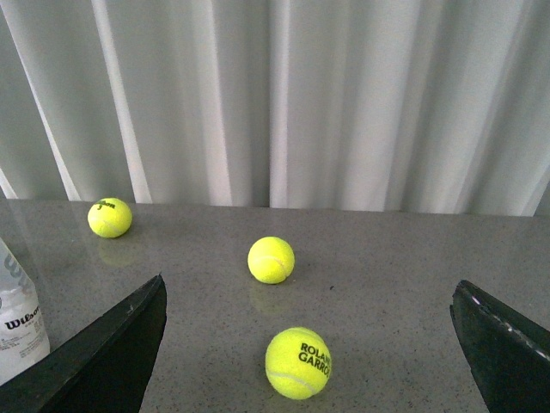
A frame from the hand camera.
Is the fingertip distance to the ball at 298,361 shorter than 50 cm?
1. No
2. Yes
2
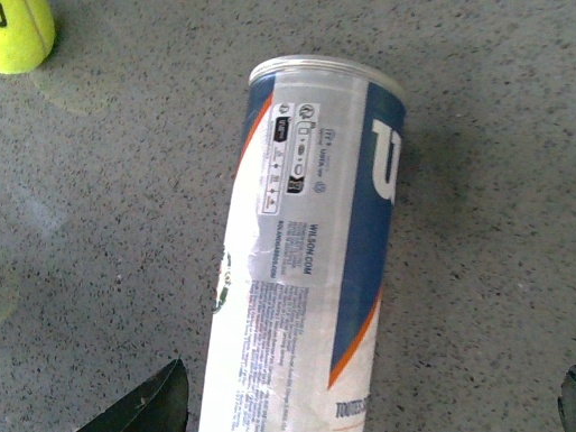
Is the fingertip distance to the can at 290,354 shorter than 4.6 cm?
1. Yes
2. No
2
